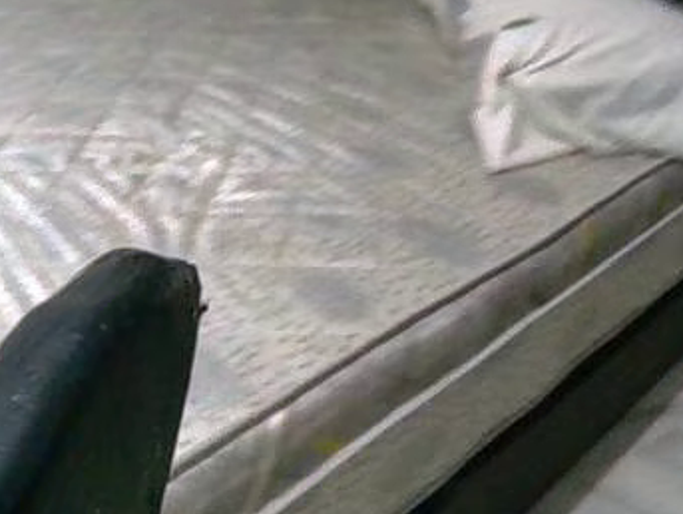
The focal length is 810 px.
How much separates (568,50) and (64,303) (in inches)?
37.13

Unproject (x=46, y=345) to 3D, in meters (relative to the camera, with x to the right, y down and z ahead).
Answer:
(-0.026, 0.008, 0.076)

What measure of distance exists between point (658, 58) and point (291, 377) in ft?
1.98

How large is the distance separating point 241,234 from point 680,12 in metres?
0.61

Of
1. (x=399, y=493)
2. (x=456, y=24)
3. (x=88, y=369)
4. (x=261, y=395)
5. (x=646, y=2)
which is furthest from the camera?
(x=456, y=24)

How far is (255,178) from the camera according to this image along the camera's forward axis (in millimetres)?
916

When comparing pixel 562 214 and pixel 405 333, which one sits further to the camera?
pixel 562 214

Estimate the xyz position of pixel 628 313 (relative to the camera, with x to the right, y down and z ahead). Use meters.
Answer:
(0.354, 0.070, 0.985)

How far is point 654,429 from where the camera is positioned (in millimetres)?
1123

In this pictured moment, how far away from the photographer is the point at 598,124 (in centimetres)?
95.4

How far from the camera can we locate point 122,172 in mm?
932

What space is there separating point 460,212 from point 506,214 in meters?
0.05

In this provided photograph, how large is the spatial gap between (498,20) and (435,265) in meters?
0.41

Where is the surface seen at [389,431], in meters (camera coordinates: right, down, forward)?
(0.041, 0.146, 0.688)

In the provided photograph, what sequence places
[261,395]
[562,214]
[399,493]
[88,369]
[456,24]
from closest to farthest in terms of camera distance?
1. [88,369]
2. [261,395]
3. [399,493]
4. [562,214]
5. [456,24]

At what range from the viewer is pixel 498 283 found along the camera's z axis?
0.77m

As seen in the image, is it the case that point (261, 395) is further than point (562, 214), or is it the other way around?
point (562, 214)

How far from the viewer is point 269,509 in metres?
0.62

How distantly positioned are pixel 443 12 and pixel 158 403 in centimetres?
124.3

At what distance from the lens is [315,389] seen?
0.65m

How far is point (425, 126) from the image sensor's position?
1027mm

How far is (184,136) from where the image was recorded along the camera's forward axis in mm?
1008

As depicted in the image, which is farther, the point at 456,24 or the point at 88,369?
the point at 456,24
